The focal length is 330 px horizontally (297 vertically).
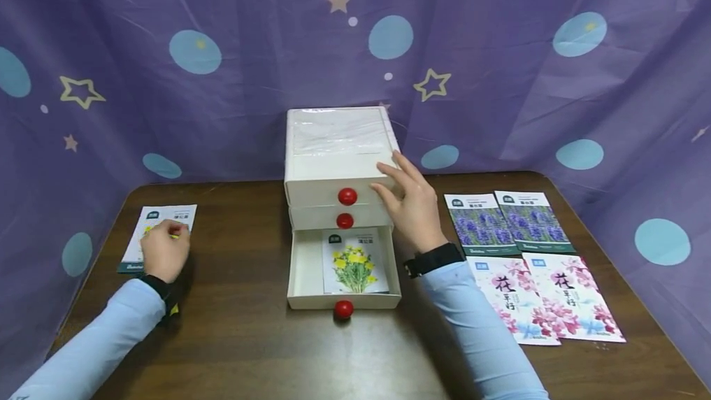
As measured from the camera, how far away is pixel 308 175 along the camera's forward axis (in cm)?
48.7

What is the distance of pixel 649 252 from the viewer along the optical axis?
607 millimetres

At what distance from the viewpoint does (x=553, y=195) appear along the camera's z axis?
0.783 meters

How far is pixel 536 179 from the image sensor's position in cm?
82.3

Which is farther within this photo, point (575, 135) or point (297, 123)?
point (575, 135)

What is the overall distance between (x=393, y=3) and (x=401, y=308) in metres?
0.536

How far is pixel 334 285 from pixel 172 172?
476mm

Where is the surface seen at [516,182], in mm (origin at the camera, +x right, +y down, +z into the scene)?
(385, -47, 817)

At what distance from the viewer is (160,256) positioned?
0.475 metres

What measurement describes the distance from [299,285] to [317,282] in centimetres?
3.2

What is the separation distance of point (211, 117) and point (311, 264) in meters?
0.352

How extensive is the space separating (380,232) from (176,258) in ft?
1.237

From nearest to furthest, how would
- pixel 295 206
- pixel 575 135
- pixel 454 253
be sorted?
pixel 454 253, pixel 295 206, pixel 575 135

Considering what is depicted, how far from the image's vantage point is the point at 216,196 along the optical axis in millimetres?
747

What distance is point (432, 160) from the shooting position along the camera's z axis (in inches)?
29.59

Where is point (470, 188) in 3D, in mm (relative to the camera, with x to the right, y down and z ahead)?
(268, -31, 789)

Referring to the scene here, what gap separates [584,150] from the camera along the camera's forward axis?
0.745 m

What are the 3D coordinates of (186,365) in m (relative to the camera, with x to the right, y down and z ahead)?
(-0.261, 0.283, 0.493)

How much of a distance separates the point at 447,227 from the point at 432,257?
0.936ft

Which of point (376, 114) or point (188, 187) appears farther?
point (188, 187)

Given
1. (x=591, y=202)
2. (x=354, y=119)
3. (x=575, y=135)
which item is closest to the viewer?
(x=354, y=119)

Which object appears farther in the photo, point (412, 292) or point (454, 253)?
point (412, 292)

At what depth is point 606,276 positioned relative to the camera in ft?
2.135
